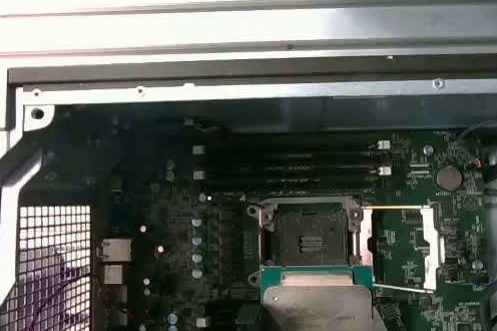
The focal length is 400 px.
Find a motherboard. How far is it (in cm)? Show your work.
Position in the image: (191, 196)
Edges: (131, 247), (485, 247)
Span in the image = 485 - 131 = 354 px
True span ≈ 28.3 cm
Depth = focal length · true span / span in the image = 400 · 28.3 / 354 = 32.0 cm
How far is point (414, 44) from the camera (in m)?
0.354
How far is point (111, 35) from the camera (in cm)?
36.6
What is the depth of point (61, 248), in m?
0.257
